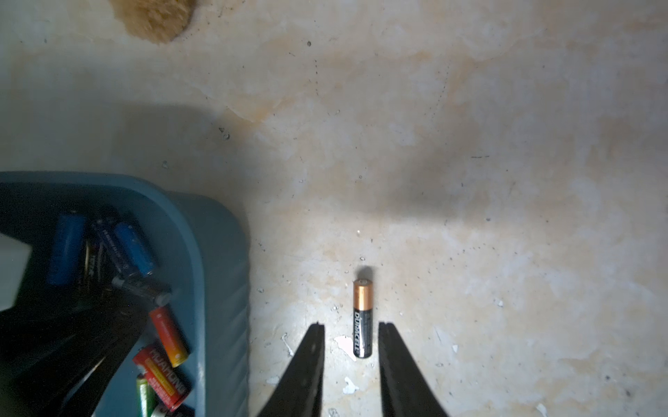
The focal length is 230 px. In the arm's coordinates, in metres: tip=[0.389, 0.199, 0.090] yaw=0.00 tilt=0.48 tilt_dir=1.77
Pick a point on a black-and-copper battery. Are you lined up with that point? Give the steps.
Black-and-copper battery: at (363, 285)
Where the gripper would land: (357, 285)
Gap right in the picture ≈ 0.004 m
Gap up in the picture ≈ 0.000 m
Picture right, in the arm's axes = (cos(yaw), sin(yaw)) = (cos(0.00), sin(0.00)) = (1.000, 0.000)
Picture up, in the arm's axes = (-sin(yaw), cos(yaw)) = (0.000, 1.000)
Move = gap right × picture right + gap up × picture up = 0.004 × (1.000, 0.000) + 0.000 × (0.000, 1.000) = (0.004, 0.000) m
Goal = tip + move = (0.389, 0.199) + (0.004, 0.000) = (0.393, 0.199) m
Distance to move = √(0.004² + 0.000²) = 0.004 m
Lined up (within 0.02 m)? 0.004 < 0.02, so yes
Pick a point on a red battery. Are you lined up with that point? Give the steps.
Red battery: at (151, 362)
Where the gripper would land: (357, 285)
Gap right in the picture ≈ -0.152 m
Gap up in the picture ≈ -0.059 m
Picture right, in the arm's axes = (cos(yaw), sin(yaw)) = (cos(0.00), sin(0.00)) = (1.000, 0.000)
Picture up, in the arm's axes = (-sin(yaw), cos(yaw)) = (0.000, 1.000)
Move = gap right × picture right + gap up × picture up = -0.152 × (1.000, 0.000) + (-0.059) × (0.000, 1.000) = (-0.152, -0.059) m
Goal = tip + move = (0.389, 0.199) + (-0.152, -0.059) = (0.237, 0.140) m
Distance to move = √((-0.152)² + (-0.059)²) = 0.163 m
Lined up (within 0.02 m)? 0.163 ≥ 0.02, so no
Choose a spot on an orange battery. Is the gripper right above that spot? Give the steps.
Orange battery: at (161, 316)
Where the gripper would land: (357, 285)
Gap right in the picture ≈ -0.145 m
Gap up in the picture ≈ -0.027 m
Picture right, in the arm's axes = (cos(yaw), sin(yaw)) = (cos(0.00), sin(0.00)) = (1.000, 0.000)
Picture up, in the arm's axes = (-sin(yaw), cos(yaw)) = (0.000, 1.000)
Move = gap right × picture right + gap up × picture up = -0.145 × (1.000, 0.000) + (-0.027) × (0.000, 1.000) = (-0.145, -0.027) m
Goal = tip + move = (0.389, 0.199) + (-0.145, -0.027) = (0.244, 0.172) m
Distance to move = √((-0.145)² + (-0.027)²) = 0.147 m
Lined up (within 0.02 m)? 0.147 ≥ 0.02, so no
